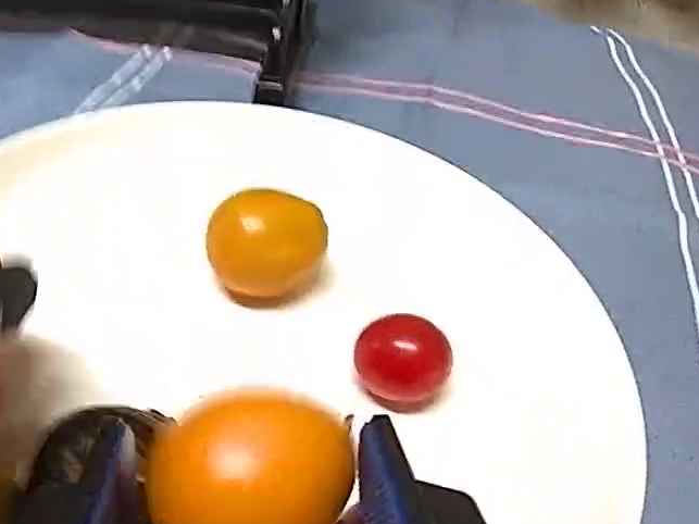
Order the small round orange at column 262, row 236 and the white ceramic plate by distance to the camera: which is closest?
the small round orange

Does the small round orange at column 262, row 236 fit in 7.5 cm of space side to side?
yes

